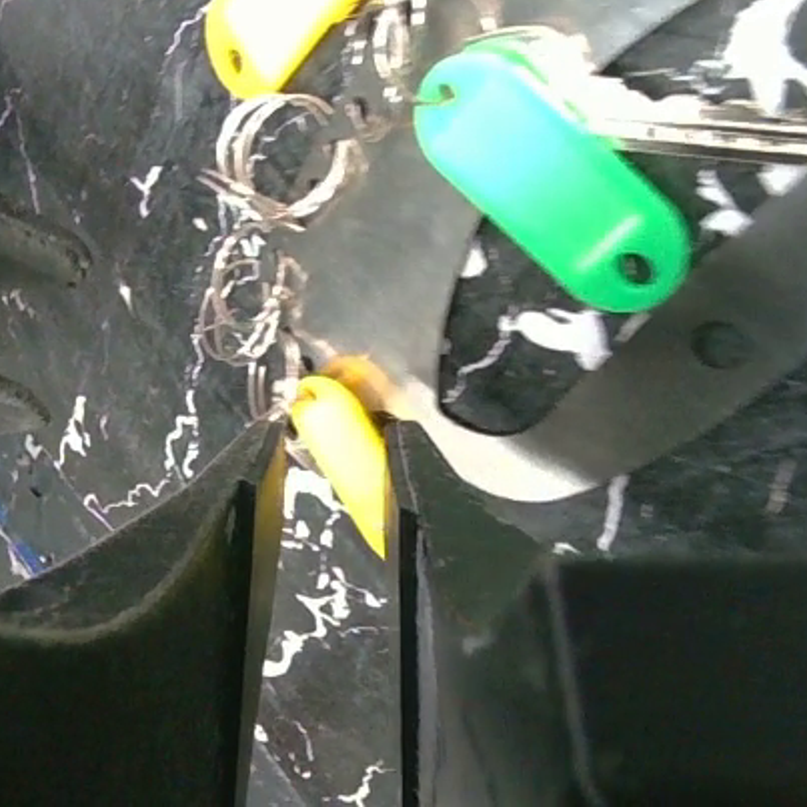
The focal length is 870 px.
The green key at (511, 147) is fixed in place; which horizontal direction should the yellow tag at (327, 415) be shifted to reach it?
right

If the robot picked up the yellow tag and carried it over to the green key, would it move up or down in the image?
up

